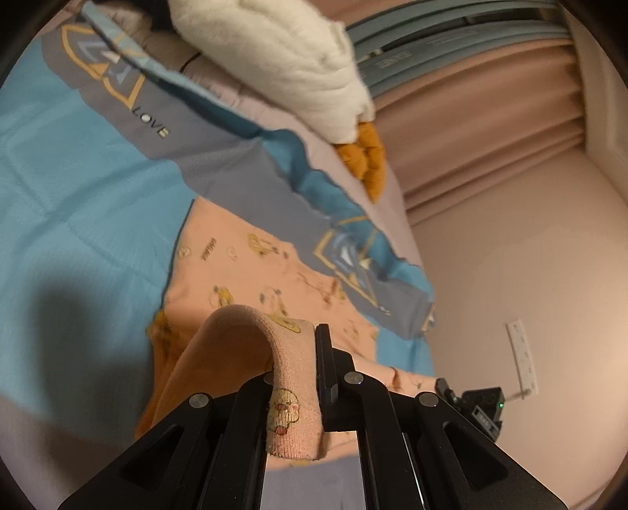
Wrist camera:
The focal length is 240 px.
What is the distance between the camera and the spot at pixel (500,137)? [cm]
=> 97 centimeters.
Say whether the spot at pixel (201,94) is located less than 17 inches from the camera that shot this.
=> Yes.
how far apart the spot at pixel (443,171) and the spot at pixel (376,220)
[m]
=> 1.08 meters.
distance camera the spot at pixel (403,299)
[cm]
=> 65 centimeters.
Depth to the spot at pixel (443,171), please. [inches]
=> 49 inches.
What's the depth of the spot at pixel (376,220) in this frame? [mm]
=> 519 millimeters.
